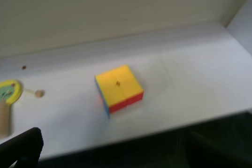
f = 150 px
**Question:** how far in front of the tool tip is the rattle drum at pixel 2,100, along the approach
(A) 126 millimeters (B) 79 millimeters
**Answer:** (A)

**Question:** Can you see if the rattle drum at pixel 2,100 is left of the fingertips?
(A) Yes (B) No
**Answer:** (A)

